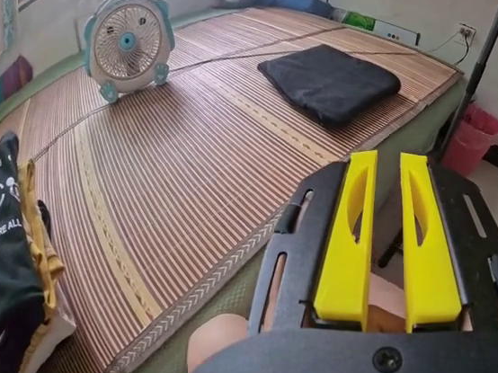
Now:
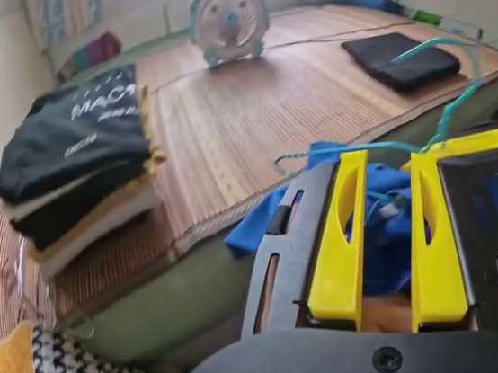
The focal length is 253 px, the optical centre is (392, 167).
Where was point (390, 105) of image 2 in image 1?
[318, 150]
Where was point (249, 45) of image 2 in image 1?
[152, 71]
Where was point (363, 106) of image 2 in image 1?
[286, 154]
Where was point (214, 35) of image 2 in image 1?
[110, 63]
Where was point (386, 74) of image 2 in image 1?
[312, 107]
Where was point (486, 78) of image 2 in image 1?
[429, 98]
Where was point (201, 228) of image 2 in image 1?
[126, 358]
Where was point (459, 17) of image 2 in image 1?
[395, 20]
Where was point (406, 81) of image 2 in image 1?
[337, 115]
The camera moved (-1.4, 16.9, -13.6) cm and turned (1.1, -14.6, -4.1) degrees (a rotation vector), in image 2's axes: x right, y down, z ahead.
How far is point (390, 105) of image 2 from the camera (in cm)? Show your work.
In image 1: (318, 150)
Lens distortion: small
Corrected for the turn = (318, 150) rotated by (-1.1, 14.6, 4.1) degrees = (386, 153)
Shift in y = 153 − 105 = 48 px
Pixels from centre = 153 − 167 = -14 px
Depth = (focal length × move down − pixels from centre × move ahead) ÷ shift = (253 × 16.9 − (-14) × (-13.6)) ÷ 48 = (4275.7 − 190.4) ÷ 48 = 4085.3 ÷ 48 = 85.1 cm
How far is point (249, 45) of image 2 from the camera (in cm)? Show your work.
In image 1: (152, 71)
Lens distortion: too large to triangulate
Depth by eye ≈ 100.1 cm
